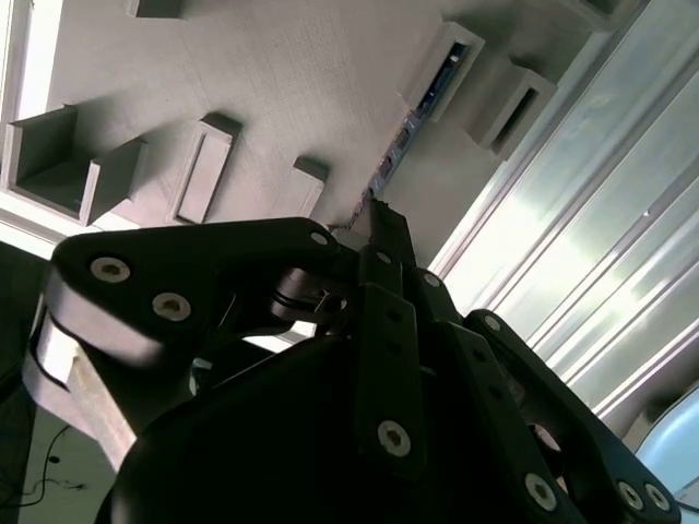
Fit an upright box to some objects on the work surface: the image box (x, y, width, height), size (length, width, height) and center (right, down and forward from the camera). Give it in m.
- gray slotted block: [399, 22, 86, 99], [0.035, 0.018, 0.027], [0.036, -0.081, 0.181] m
- gray slotted block: [464, 60, 92, 99], [0.034, 0.020, 0.027], [0.067, -0.068, 0.188] m

